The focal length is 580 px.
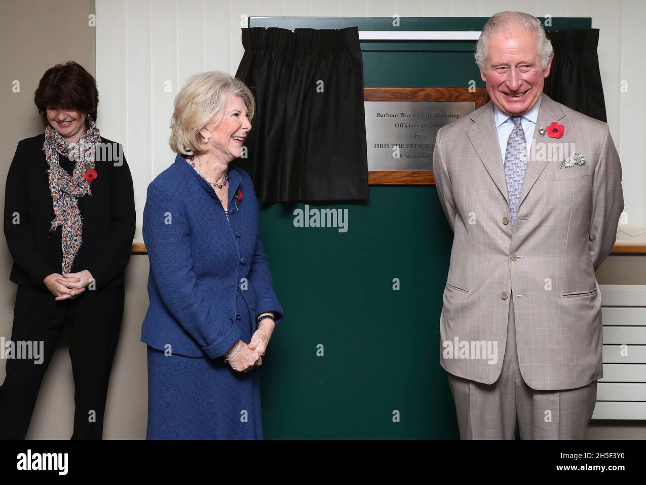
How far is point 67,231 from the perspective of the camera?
2511 millimetres

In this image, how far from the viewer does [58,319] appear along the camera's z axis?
8.30 feet

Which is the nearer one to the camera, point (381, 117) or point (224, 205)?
point (224, 205)

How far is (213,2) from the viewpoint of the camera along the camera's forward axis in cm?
282

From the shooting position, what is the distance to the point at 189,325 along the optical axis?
1795 mm

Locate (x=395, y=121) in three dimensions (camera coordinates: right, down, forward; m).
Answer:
(0.34, -0.57, 2.70)

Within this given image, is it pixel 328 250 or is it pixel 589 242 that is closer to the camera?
pixel 589 242

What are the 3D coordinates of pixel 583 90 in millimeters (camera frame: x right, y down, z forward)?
(1183, -690, 2624)

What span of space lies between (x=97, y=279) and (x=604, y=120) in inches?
93.8

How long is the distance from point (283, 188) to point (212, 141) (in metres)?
0.74

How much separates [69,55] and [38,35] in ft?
0.60

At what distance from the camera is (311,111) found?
8.71ft

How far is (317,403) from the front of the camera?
2.76 m

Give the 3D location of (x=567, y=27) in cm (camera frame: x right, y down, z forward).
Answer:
(114, -100, 269)

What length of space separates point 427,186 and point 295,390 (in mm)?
1154

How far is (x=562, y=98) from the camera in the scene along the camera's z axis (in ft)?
8.60

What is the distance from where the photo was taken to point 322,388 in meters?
2.76

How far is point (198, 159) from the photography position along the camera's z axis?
6.41ft

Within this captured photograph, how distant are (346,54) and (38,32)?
152 centimetres

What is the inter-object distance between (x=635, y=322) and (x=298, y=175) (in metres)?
1.76

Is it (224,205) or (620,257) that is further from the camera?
(620,257)
